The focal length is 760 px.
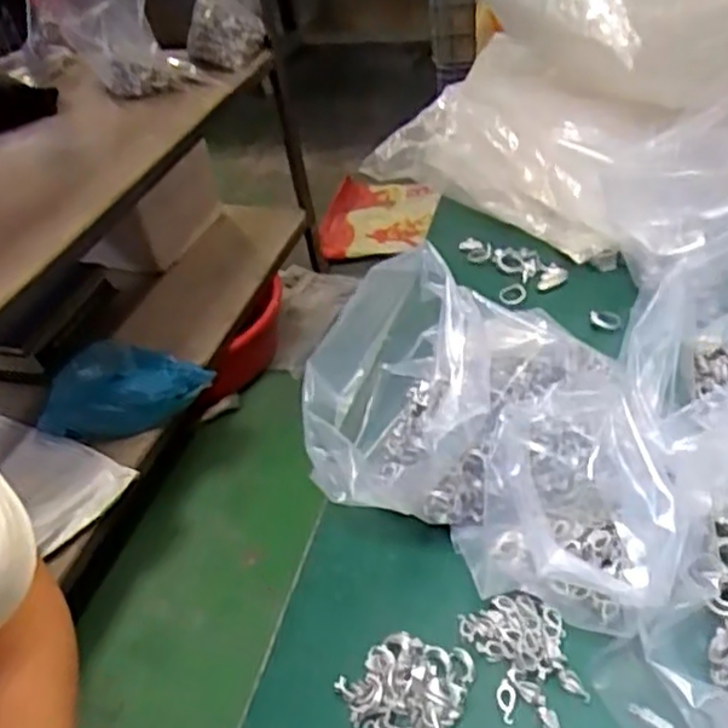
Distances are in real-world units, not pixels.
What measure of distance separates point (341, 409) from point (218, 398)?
1.18 m

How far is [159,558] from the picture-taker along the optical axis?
1419 millimetres

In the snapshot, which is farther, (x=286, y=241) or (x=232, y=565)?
(x=286, y=241)

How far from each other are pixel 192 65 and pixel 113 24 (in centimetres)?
17.2

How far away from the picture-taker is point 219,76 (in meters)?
1.52

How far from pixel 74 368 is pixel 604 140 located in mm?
985

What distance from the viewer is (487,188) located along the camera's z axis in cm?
69.0

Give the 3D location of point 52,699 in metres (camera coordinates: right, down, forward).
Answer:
(-0.130, 0.140, 0.318)

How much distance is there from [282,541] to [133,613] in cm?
28.3

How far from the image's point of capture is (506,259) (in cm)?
64.1

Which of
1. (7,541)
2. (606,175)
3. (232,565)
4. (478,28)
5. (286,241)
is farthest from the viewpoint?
(478,28)

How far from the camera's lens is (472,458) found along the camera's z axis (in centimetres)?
44.1

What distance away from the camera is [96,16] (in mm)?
1521

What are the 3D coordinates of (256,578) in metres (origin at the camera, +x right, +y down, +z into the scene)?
(-0.190, 0.381, 1.356)

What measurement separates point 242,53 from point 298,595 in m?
1.37

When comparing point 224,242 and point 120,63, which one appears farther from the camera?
point 224,242

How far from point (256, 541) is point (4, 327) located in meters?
0.70

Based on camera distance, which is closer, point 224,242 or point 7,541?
point 7,541

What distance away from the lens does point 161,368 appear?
1322mm

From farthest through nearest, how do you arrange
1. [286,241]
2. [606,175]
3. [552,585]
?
[286,241], [606,175], [552,585]

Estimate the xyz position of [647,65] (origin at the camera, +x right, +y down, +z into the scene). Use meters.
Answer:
(0.268, -0.282, 0.722)

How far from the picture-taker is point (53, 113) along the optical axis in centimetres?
151.0

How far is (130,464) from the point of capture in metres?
1.28
